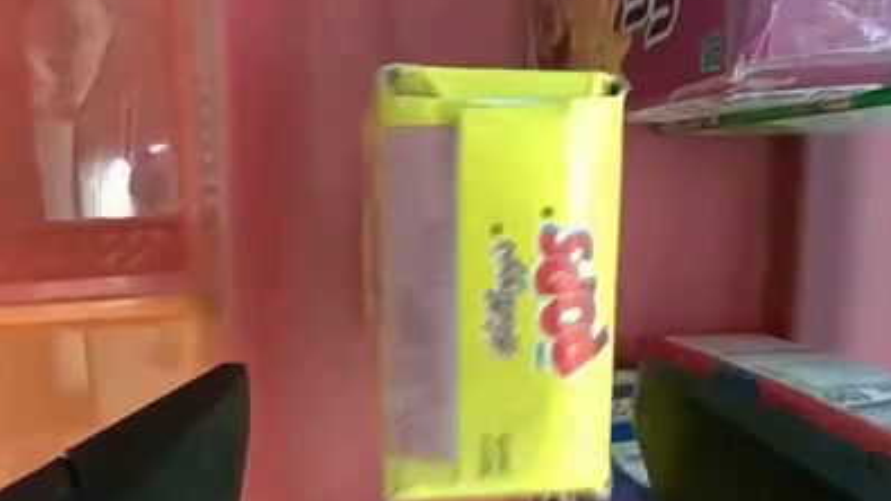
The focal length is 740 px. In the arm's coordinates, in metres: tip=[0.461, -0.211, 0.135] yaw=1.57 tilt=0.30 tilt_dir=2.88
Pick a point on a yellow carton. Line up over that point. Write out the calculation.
Yellow carton: at (497, 280)
Spot straight below the gripper: (453, 388)
Gap right in the image ~ 0.007 m
Gap up in the image ~ 0.018 m
Image right, in the arm's axes = (cos(yaw), sin(yaw)) = (cos(1.57), sin(1.57)) = (0.001, 1.000)
Image up, in the arm's axes = (-sin(yaw), cos(yaw)) = (-1.000, 0.001)
Move = gap right * image right + gap up * image up = 0.007 * (0.001, 1.000) + 0.018 * (-1.000, 0.001) = (-0.018, 0.007) m
Goal = tip + move = (0.461, -0.211) + (-0.018, 0.007) = (0.443, -0.204) m
Distance to move = sqrt((-0.018)**2 + 0.007**2) = 0.019 m
Lined up before moving (within 0.02 m)? 0.019 < 0.02, so yes
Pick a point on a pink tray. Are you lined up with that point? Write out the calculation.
Pink tray: at (283, 213)
Spot straight below the gripper: (453, 388)
Gap right in the image ~ -0.036 m
Gap up in the image ~ 0.032 m
Image right, in the arm's axes = (cos(yaw), sin(yaw)) = (cos(1.57), sin(1.57)) = (0.001, 1.000)
Image up, in the arm's axes = (-sin(yaw), cos(yaw)) = (-1.000, 0.001)
Move = gap right * image right + gap up * image up = -0.036 * (0.001, 1.000) + 0.032 * (-1.000, 0.001) = (-0.032, -0.036) m
Goal = tip + move = (0.461, -0.211) + (-0.032, -0.036) = (0.429, -0.247) m
Distance to move = sqrt((-0.032)**2 + (-0.036)**2) = 0.048 m
Lined up (within 0.02 m)? 0.048 >= 0.02, so no
